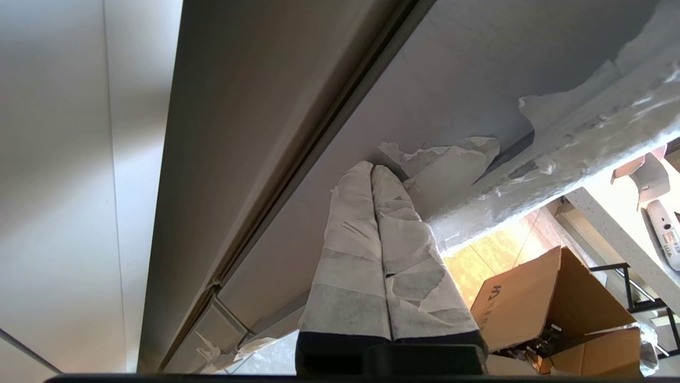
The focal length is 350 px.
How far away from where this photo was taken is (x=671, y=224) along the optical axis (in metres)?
0.643

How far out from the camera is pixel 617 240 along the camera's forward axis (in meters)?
0.582

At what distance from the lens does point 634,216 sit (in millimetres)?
621
